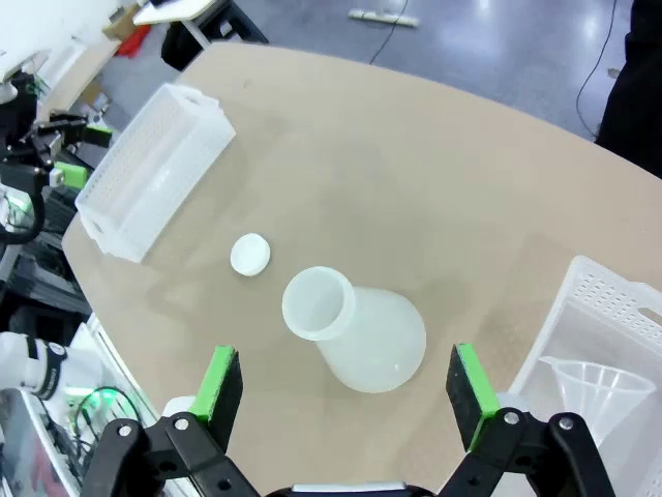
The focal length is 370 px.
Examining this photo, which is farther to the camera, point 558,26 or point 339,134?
point 558,26

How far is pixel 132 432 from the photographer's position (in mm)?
84

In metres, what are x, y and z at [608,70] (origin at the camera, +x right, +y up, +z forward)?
(1.326, 0.880, 1.297)

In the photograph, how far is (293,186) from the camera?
1.626ft

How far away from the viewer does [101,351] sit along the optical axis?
0.693m

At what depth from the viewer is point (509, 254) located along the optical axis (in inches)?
14.28

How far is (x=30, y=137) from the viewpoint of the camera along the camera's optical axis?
30.3 cm

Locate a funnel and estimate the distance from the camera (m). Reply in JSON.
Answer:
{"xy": [600, 388], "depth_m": 0.278}

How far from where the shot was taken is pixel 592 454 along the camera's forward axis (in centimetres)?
6.9

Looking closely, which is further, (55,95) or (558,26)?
(558,26)

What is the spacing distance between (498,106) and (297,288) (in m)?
0.375

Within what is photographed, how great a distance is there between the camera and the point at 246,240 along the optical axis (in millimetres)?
477

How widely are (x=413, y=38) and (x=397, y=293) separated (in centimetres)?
184.6

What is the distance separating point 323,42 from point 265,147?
1.770 metres

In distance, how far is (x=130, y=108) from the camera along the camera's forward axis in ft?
8.698

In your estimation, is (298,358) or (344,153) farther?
(344,153)

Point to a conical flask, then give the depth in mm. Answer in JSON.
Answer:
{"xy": [358, 331], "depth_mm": 249}

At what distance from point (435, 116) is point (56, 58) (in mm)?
2602

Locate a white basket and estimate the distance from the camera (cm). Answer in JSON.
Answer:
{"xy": [610, 295], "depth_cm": 26.5}

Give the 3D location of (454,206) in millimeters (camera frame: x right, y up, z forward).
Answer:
(135, 52, 404)
